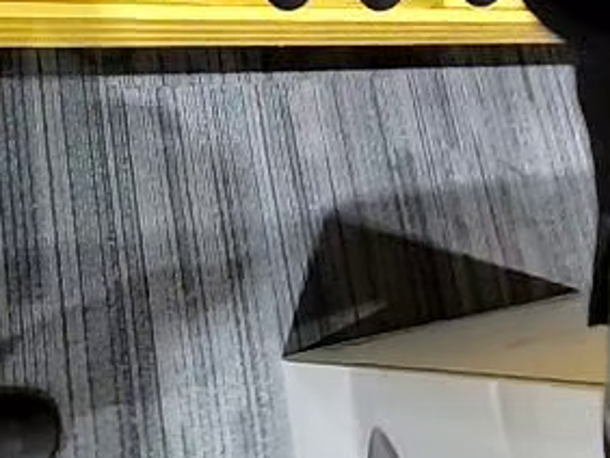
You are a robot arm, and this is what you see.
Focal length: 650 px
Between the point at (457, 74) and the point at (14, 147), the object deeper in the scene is the point at (457, 74).
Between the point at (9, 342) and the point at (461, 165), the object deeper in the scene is the point at (461, 165).
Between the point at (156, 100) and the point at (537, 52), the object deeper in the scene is the point at (537, 52).
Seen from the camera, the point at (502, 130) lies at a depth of 67.6 cm.
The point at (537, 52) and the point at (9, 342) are 59.4 cm apart.
